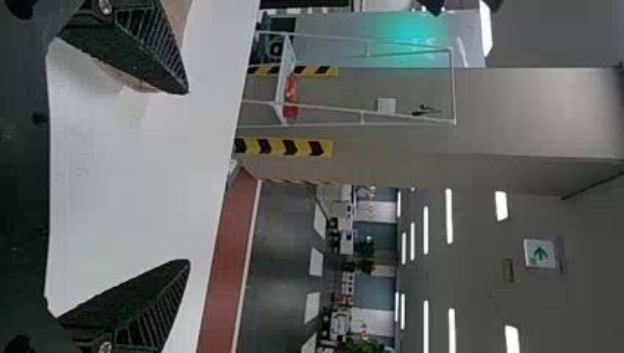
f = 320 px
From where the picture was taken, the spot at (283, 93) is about 83.1 inches away.
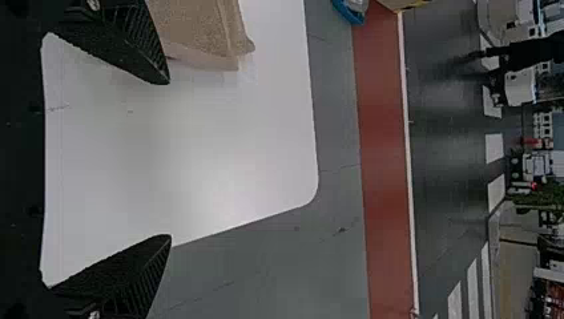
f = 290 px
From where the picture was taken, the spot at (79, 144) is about 9.3 inches away.
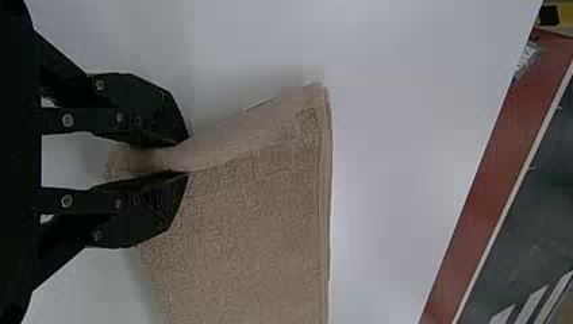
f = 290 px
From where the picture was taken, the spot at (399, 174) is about 12.8 inches away.
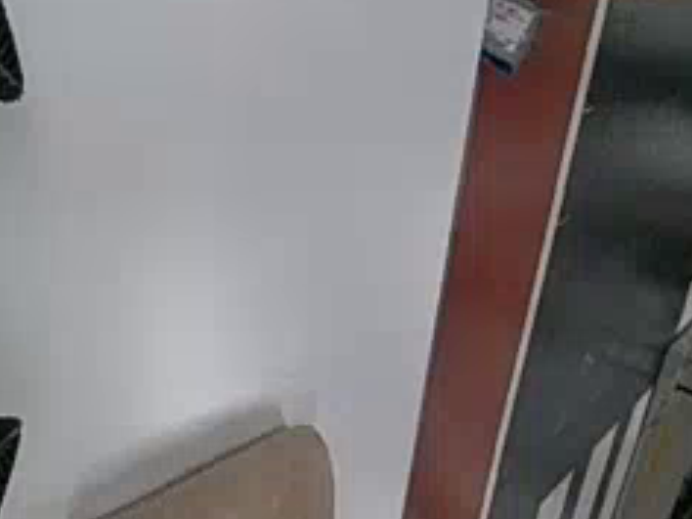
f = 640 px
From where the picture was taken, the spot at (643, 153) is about 151.0 inches away.
